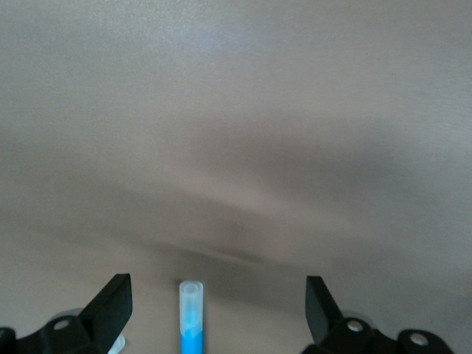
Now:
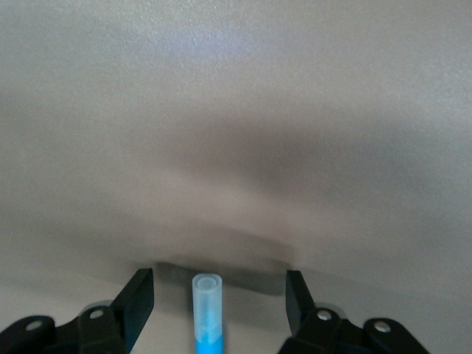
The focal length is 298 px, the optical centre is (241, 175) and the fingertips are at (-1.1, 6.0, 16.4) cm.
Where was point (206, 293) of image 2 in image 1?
[190, 297]
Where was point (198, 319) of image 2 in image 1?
[183, 316]
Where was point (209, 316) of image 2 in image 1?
[192, 315]
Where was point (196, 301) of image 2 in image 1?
[182, 302]
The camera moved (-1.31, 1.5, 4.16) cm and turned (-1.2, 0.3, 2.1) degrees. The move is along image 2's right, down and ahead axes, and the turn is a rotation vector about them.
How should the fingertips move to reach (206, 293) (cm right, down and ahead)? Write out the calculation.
Match in image 1: (190, 297)
Lens distortion: small
With the camera's turn undone = (190, 297) rotated by (1.2, -0.3, -2.1) degrees = (193, 292)
Shift in x = 193 - 206 = -13 px
Pixels from centre = 193 - 241 = -48 px
Depth = (focal length * move right - pixels from centre * move ahead) / shift = (298 * (-1.31) - (-48) * 4.16) / (-13) = (-390.38 - (-199.68)) / (-13) = -190.7 / (-13) = 14.7 cm
Right of the camera = (x - centre x) * depth / focal length = (206 - 241) * 14.7 / 298 = -1.7 cm
Down from the camera = (y - centre y) * depth / focal length = (293 - 175) * 14.7 / 298 = 5.8 cm
Offset = (right, down, depth) - fingertips = (-1.7, 5.8, 14.7) - (-1.1, 6.0, 16.4) = (-0.6, -0.2, -1.7) cm
Between the fingers? yes
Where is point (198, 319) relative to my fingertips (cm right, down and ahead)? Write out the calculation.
Match in image 1: (183, 316)
Lens distortion: small, but the parallax is too slight for a reliable depth
Depth by eye ≈ 15.3 cm
Right of the camera = (x - centre x) * depth / focal length = (198 - 241) * 15.3 / 298 = -2.2 cm
Down from the camera = (y - centre y) * depth / focal length = (319 - 175) * 15.3 / 298 = 7.4 cm
Offset = (right, down, depth) - fingertips = (-2.2, 7.4, 15.3) - (-1.1, 6.0, 16.4) = (-1.1, 1.4, -1.1) cm
Between the fingers? maybe
